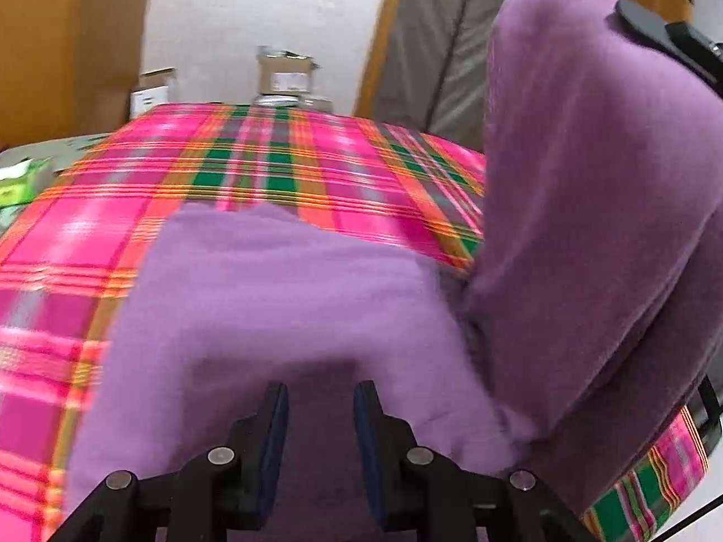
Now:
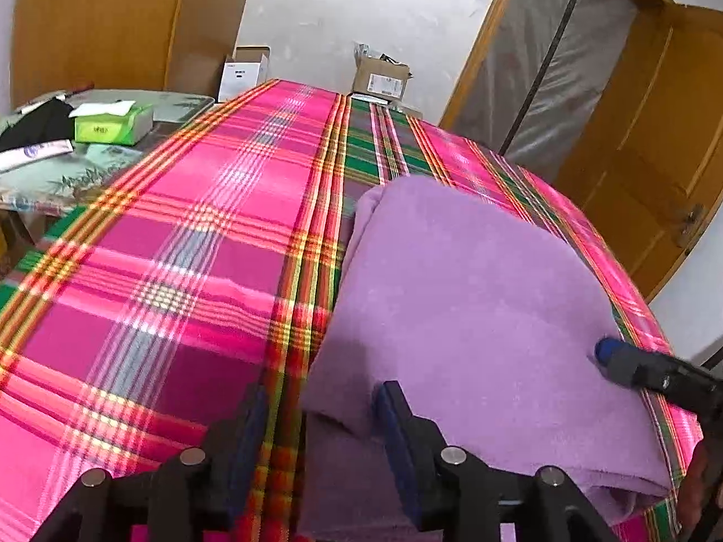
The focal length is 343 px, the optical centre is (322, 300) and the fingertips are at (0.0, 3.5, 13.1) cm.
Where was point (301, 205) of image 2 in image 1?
[123, 240]
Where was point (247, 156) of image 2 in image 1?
[94, 201]
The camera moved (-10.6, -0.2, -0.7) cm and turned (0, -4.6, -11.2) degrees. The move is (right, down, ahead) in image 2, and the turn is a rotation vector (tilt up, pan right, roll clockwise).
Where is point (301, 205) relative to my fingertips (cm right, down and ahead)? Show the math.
In image 1: (123, 240)
Lens distortion: too large to triangulate
Depth by eye ≈ 24.8 cm
Right of the camera ≈ -1.6 cm
Down from the camera ≈ -7.1 cm
Offset = (right, down, depth) - fingertips = (-1.6, -7.1, 24.8) - (0.0, 3.5, 13.1) = (-1.6, -10.6, 11.7) cm
Between the fingers? no
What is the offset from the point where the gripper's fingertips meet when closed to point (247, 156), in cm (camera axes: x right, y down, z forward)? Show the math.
In image 1: (94, 201)
Lens distortion: too large to triangulate
Depth by eye ≈ 28.5 cm
Right of the camera ≈ -6.8 cm
Down from the camera ≈ -13.1 cm
Offset = (right, down, depth) - fingertips = (-6.8, -13.1, 28.5) - (0.0, 3.5, 13.1) = (-6.8, -16.6, 15.4) cm
Between the fingers? no
